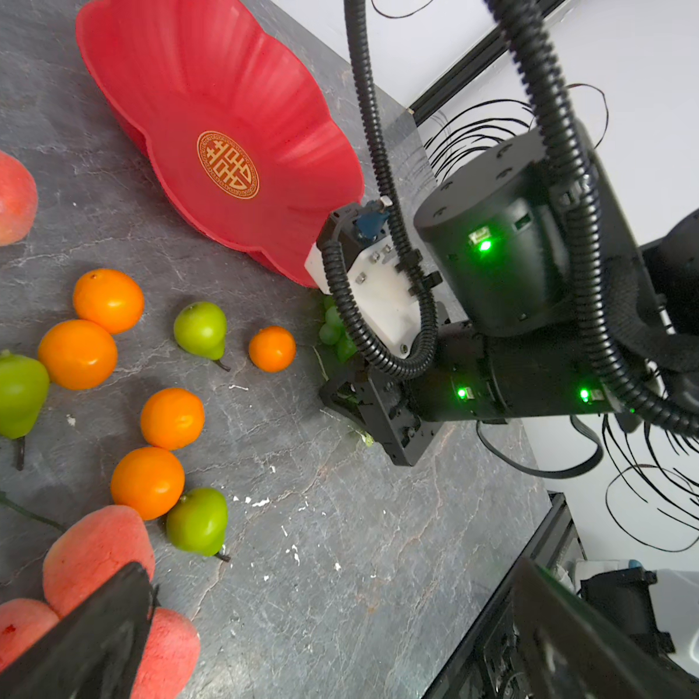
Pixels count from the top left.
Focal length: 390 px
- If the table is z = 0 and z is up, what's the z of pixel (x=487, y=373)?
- ~15.0cm.
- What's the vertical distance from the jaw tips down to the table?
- ~15.0cm.
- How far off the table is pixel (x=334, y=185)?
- ~3.4cm.
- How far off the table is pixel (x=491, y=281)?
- ~18.0cm.
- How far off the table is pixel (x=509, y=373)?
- ~16.2cm.
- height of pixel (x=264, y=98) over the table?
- ~2.1cm.
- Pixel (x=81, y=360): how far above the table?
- ~2.6cm.
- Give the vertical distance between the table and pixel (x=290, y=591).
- ~0.0cm.
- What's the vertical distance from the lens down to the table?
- ~22.7cm.
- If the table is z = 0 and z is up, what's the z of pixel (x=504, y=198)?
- ~19.8cm.
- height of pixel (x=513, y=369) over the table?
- ~16.5cm.
